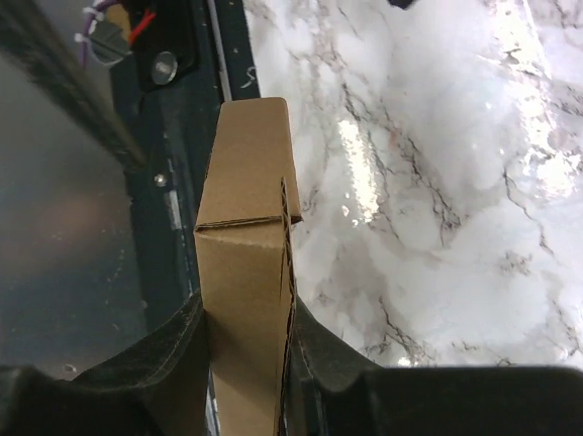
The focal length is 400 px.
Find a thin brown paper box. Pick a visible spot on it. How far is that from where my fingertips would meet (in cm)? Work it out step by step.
Where the fingertips would meet: pixel (247, 296), depth ≈ 14.9 cm
Thin brown paper box: pixel (241, 227), depth ≈ 10.0 cm
Ahead = object depth - fingertip depth = 10.0 - 14.9 = -4.9 cm
Right of the fingertips ≈ 0.1 cm
Down from the fingertips ≈ -2.4 cm
Straight-line distance = sqrt(ahead^2 + right^2 + down^2) = sqrt((-4.9)^2 + 0.1^2 + (-2.4)^2) = 5.5 cm
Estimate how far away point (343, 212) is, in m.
0.279
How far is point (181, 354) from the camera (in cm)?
8.5
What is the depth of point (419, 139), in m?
0.252
